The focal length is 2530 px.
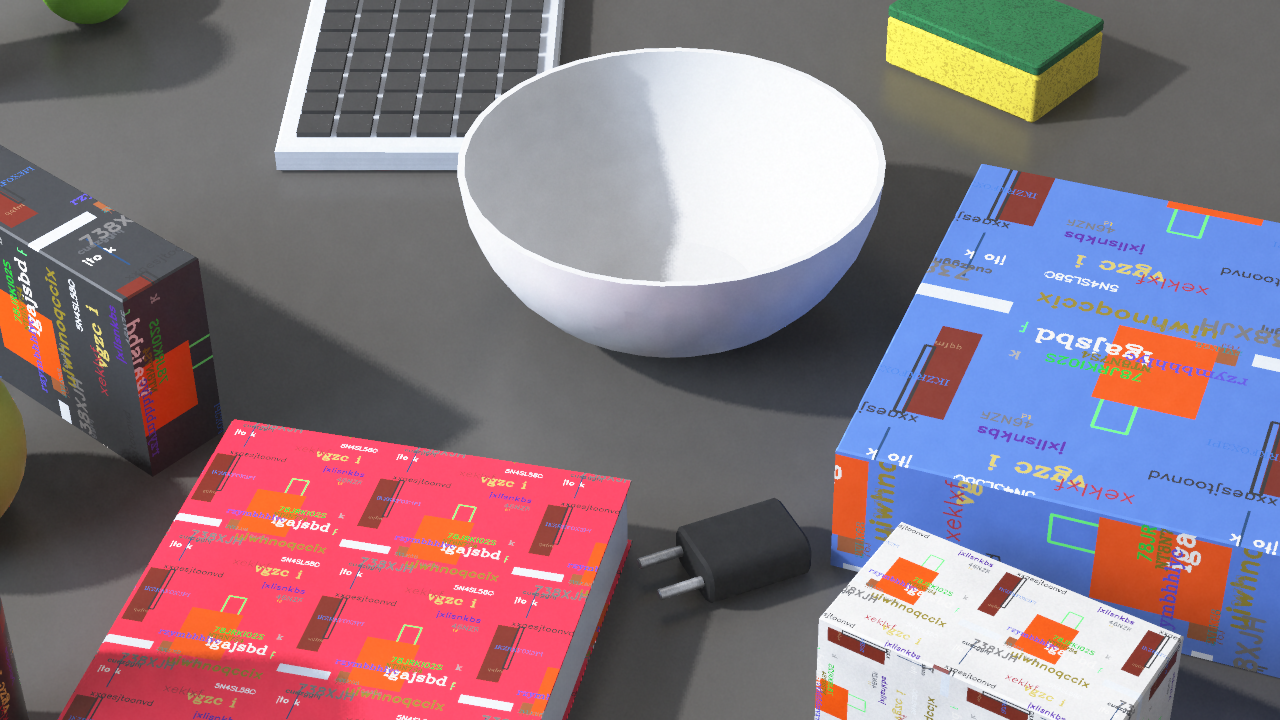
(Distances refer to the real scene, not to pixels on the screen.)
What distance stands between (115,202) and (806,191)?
32.4cm

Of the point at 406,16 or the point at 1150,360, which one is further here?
the point at 406,16

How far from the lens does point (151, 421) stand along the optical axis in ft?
3.321

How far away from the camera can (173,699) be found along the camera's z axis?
88.5 centimetres

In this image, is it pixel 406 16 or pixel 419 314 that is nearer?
pixel 419 314

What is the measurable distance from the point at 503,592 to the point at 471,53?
0.405 meters

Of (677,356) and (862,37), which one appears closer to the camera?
(677,356)

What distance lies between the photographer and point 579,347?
1.092m

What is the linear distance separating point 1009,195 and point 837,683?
0.270m

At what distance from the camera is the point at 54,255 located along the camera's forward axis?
99.6 cm

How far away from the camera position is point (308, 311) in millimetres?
1115

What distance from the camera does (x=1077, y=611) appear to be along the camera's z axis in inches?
34.78

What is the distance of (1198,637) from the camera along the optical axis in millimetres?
933

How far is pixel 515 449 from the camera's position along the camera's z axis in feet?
3.408

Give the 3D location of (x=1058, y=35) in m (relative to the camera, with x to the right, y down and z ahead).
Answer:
(0.203, -0.157, 1.227)

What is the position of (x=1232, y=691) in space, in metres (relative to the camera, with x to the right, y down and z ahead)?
(0.217, 0.121, 0.926)

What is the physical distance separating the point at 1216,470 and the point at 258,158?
0.503 m
